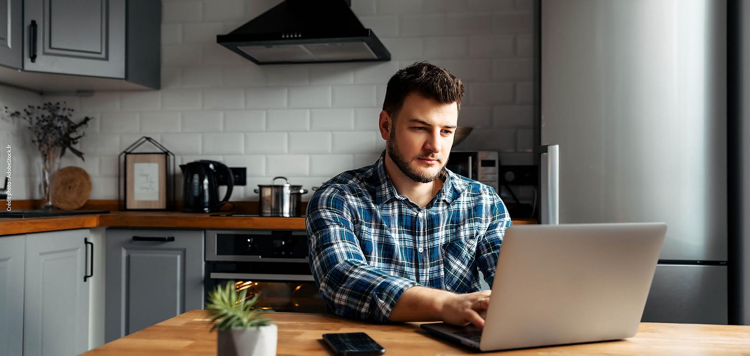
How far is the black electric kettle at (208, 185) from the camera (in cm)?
299.8
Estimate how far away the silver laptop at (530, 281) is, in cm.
89.5
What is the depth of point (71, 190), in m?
3.217
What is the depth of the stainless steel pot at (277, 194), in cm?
287.9
